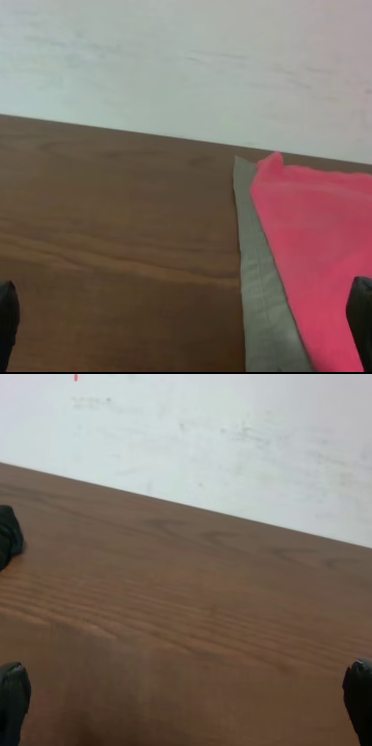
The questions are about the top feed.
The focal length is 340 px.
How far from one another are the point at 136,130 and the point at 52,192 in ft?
0.795

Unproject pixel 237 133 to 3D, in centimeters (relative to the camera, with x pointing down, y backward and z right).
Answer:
(-9.6, -61.8, 9.4)

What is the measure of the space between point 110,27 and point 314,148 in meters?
0.416

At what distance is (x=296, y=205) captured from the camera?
417 millimetres

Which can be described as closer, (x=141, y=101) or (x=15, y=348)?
(x=15, y=348)

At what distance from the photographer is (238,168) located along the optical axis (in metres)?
0.534

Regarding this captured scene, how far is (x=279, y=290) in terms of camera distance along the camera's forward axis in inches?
11.84

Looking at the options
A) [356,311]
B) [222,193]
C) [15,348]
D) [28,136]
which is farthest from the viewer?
[28,136]

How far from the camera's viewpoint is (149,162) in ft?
1.734

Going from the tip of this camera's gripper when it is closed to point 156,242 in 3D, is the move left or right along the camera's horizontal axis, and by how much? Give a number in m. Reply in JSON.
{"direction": "left", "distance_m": 0.031}

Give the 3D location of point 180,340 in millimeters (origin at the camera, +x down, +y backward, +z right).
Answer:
(125, -272, -5)

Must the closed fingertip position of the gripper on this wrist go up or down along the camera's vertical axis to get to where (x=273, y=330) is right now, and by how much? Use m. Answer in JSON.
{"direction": "down", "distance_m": 0.082}

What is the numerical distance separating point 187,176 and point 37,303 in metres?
0.283

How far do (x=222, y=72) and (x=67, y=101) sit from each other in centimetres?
28.2

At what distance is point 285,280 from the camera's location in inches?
12.07

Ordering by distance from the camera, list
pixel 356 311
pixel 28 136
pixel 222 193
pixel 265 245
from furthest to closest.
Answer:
pixel 28 136 → pixel 222 193 → pixel 265 245 → pixel 356 311

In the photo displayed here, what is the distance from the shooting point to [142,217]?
0.405 meters

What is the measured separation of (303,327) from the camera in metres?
0.262

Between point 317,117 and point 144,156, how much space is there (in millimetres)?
312

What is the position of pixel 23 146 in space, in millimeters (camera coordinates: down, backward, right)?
(-63, -524, -258)

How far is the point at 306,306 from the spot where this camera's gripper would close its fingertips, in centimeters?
22.0

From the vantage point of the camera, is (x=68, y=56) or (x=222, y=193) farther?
(x=68, y=56)

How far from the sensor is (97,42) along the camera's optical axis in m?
0.553

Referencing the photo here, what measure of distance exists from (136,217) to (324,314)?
0.742 ft

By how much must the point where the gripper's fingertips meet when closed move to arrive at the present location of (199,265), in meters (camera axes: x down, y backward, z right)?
(0.048, -0.253, 0.016)

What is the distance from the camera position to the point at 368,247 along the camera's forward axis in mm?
348

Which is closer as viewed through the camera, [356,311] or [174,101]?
[356,311]
